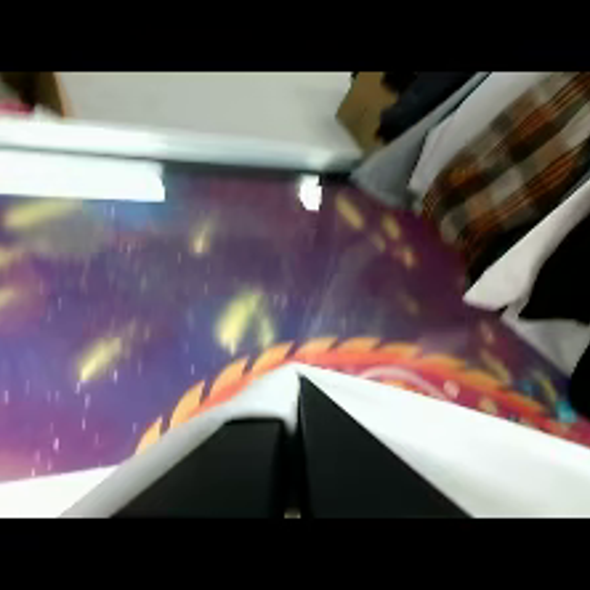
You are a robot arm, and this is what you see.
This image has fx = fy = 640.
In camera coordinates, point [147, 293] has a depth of 790 millimetres.
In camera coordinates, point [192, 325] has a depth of 787 millimetres.
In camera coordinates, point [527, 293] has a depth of 1044 millimetres.
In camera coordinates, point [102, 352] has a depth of 704 millimetres.
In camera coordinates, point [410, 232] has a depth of 1142 millimetres.
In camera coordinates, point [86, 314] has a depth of 729 millimetres.
